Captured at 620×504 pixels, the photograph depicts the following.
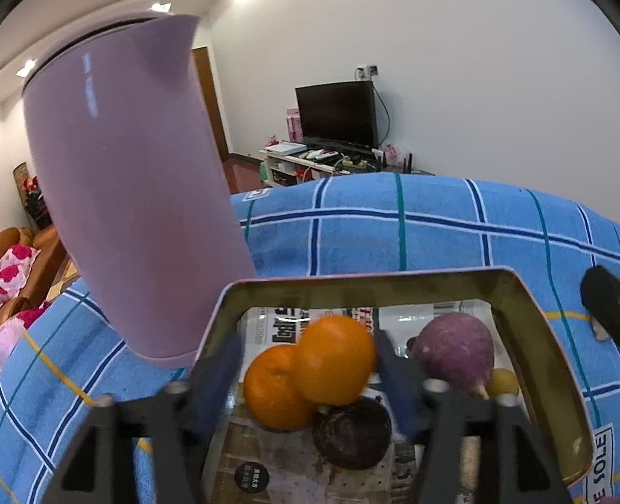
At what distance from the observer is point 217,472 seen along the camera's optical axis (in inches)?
3.80

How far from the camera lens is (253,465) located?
103mm

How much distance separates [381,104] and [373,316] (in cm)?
164.9

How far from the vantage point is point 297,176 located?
197.2 cm

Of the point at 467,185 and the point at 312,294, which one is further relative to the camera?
the point at 467,185

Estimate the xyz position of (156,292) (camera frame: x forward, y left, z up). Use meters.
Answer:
(0.134, 0.090, -0.023)

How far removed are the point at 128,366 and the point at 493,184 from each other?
1.263ft

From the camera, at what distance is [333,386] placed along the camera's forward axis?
0.092 metres

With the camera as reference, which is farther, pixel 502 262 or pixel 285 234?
pixel 285 234

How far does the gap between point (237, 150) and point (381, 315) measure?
408.6cm

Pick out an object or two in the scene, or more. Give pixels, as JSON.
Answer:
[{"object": "tin", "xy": [543, 319]}]

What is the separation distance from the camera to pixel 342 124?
1.621 meters

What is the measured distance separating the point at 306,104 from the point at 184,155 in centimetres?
200.0

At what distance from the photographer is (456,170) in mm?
1228

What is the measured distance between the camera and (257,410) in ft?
0.356

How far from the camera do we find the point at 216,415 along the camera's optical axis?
70mm

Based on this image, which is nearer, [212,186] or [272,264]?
[212,186]

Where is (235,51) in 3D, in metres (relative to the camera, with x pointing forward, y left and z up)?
(2.526, 0.931, 2.598)
